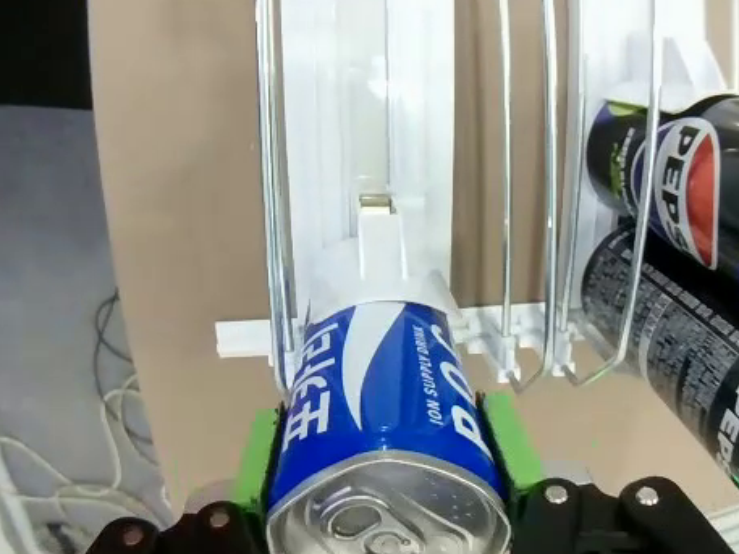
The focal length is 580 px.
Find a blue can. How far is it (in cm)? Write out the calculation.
Pixel: (385, 522)
Endpoints: (278, 457), (492, 457)
Span in pixels = 492 - 278 = 214 px
Physical span ≈ 4.6 cm
Depth = focal length × physical span / span in pixels = 580 × 4.6 / 214 = 12.5 cm
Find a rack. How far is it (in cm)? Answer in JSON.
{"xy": [356, 71], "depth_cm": 21.4}
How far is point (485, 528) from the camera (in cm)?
11.5
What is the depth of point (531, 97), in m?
0.224
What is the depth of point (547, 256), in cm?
24.6
